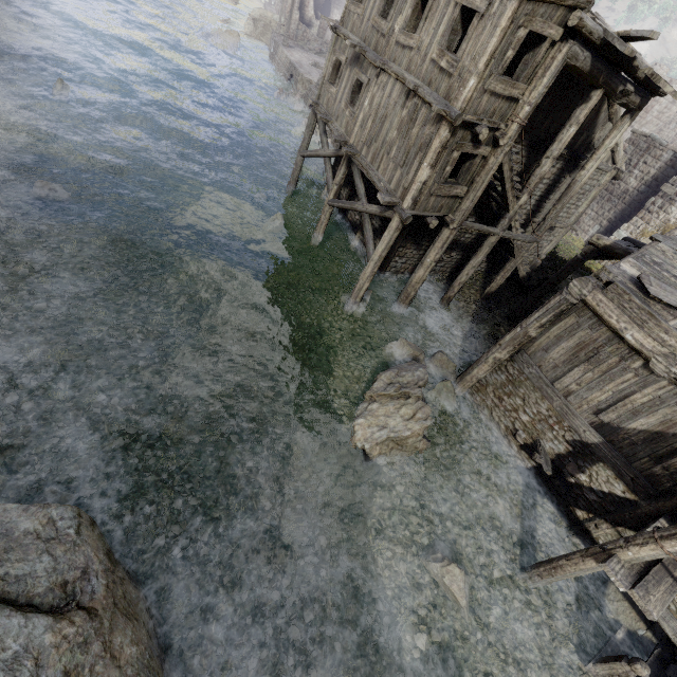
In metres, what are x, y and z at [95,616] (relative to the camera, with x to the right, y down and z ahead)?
(-3.49, 4.00, 4.87)

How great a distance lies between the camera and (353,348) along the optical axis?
12383mm

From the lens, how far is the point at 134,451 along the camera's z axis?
7766 millimetres

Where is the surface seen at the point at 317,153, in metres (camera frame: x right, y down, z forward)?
(-0.97, -8.67, 15.90)

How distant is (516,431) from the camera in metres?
10.6

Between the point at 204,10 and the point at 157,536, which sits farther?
the point at 204,10

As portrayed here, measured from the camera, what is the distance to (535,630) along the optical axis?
25.4 ft

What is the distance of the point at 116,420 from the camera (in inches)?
315

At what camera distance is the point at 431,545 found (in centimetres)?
829

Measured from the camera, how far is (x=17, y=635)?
4.20 meters

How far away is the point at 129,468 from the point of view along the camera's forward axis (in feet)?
24.6

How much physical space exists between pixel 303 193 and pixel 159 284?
447 inches

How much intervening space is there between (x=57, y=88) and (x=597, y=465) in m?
28.4

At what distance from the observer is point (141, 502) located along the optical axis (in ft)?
23.4

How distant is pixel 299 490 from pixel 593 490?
771 centimetres

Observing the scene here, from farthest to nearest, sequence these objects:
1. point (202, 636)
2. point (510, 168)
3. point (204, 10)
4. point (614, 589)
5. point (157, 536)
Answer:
point (204, 10) → point (510, 168) → point (614, 589) → point (157, 536) → point (202, 636)

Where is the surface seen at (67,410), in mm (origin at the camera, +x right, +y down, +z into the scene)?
(-6290, 1680, 7848)

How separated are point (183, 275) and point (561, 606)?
47.7ft

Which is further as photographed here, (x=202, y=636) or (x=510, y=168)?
(x=510, y=168)

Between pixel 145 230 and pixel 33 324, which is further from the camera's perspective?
pixel 145 230

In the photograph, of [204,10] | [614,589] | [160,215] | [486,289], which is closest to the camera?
[614,589]

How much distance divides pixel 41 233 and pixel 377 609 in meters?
14.6

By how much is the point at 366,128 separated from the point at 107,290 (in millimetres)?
10461
